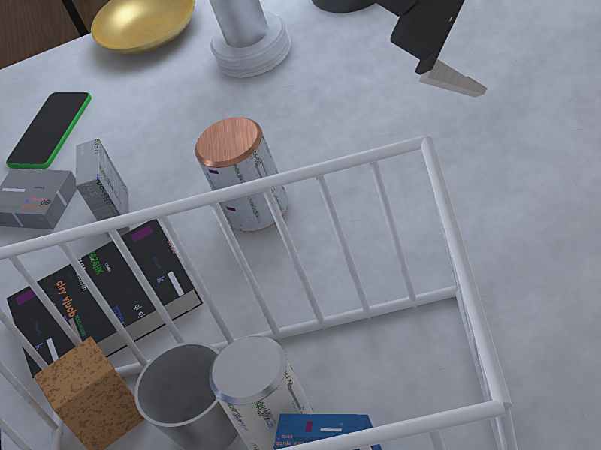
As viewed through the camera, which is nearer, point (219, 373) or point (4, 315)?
point (219, 373)

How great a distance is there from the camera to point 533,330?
855mm

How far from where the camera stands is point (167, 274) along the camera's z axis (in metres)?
0.984

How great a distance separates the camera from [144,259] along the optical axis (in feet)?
3.307

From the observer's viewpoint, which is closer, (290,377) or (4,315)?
(290,377)

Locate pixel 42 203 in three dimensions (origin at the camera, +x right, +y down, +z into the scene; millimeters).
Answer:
(-307, -25, 1116)

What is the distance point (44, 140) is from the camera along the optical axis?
1231 mm

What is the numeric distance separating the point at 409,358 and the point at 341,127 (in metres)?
0.343

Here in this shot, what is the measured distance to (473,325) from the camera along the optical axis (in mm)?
624

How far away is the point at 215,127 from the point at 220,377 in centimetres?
32.7

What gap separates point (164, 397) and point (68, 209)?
363 mm

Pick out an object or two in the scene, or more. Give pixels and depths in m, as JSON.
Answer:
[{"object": "cup", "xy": [184, 397], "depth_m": 0.882}]

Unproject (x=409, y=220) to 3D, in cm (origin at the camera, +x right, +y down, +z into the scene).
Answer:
(11.5, -0.5, 98.3)

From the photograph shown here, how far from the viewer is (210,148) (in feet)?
3.187

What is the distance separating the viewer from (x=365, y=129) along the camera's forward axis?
1.095 metres

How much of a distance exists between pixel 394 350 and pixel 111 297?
0.308 m

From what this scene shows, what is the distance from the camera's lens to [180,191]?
1.107 metres

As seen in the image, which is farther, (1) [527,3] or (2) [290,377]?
(1) [527,3]
